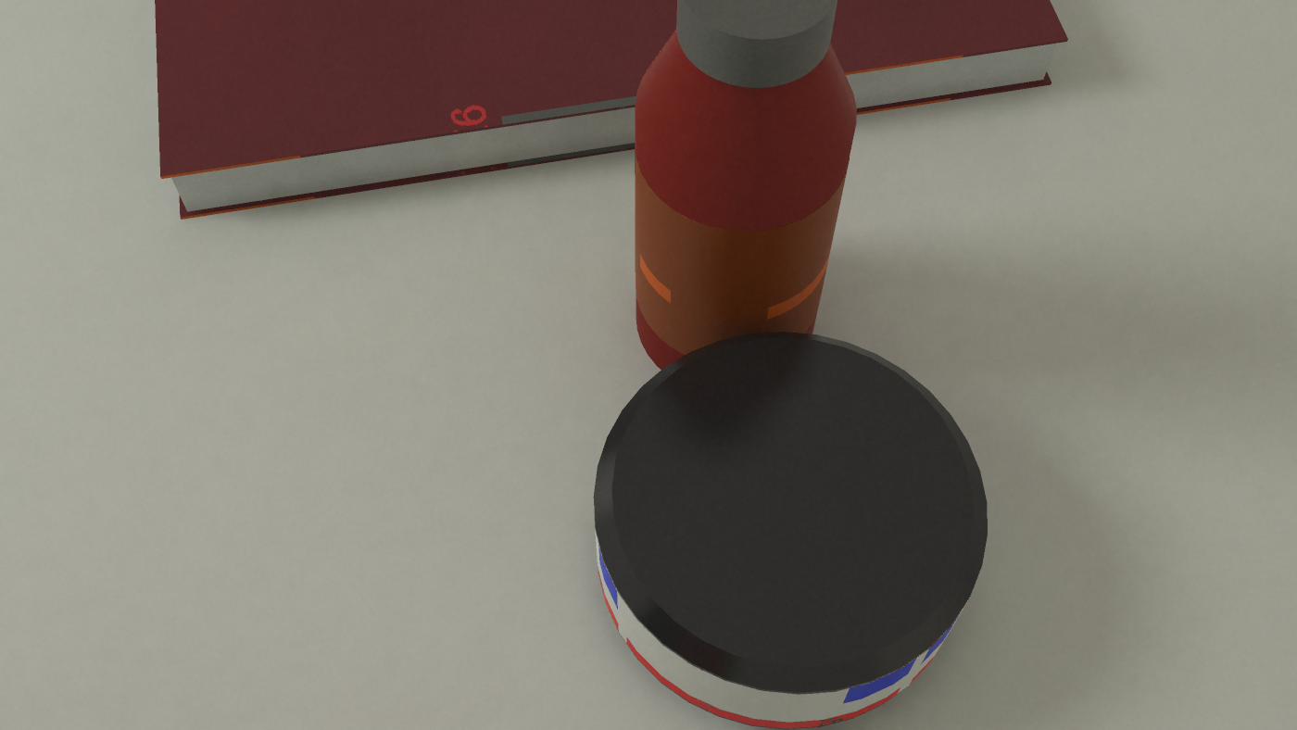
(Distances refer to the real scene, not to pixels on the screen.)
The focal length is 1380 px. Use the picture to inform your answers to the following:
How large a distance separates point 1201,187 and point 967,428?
10.5cm

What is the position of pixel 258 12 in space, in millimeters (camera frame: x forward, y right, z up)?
(386, -109, 98)

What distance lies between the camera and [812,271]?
1.027ft

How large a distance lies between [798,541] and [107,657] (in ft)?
0.52

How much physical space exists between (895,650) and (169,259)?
21.5cm

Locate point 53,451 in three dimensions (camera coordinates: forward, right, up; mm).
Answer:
(338, -146, -21)

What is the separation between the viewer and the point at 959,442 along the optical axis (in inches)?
11.91

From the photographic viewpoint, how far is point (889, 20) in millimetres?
386

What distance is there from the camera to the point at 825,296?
0.36 metres

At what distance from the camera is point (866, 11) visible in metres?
0.39

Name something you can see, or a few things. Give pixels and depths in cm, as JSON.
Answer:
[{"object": "bottle", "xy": [737, 172], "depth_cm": 27.3}]

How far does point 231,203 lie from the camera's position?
0.37 metres

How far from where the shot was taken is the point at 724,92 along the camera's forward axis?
10.40 inches

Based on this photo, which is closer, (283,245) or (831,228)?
(831,228)

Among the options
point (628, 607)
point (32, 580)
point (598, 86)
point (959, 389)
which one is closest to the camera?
point (628, 607)

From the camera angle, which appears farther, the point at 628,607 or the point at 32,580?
the point at 32,580

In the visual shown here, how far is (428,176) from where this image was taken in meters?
0.38

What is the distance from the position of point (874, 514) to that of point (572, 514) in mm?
76
